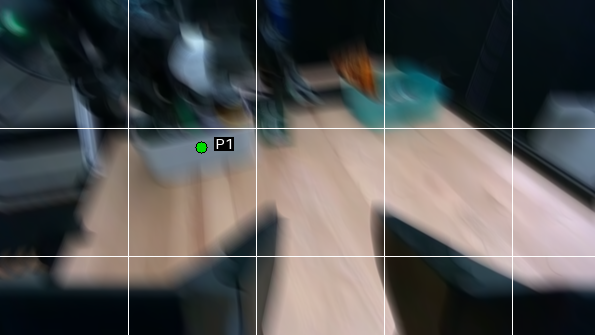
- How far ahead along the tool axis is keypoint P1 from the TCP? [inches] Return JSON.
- {"value_in": 14.8}
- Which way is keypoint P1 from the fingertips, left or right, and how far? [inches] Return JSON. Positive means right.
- {"right_in": -6.8}
